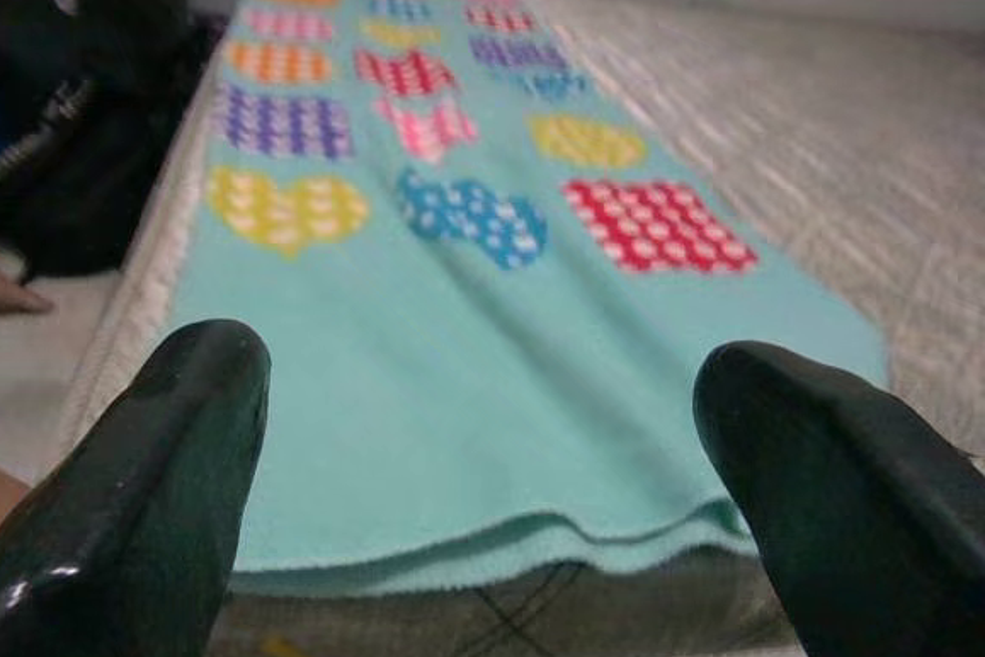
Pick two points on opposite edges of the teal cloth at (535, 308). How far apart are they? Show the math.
Physical size: about 45.2 cm
Edges: (187, 257), (884, 360)
Size in the image = sqrt((884 - 187)^2 + (360 - 257)^2) = 705 px
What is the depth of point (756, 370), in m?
0.089
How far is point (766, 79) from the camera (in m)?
1.051
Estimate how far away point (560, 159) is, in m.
0.650
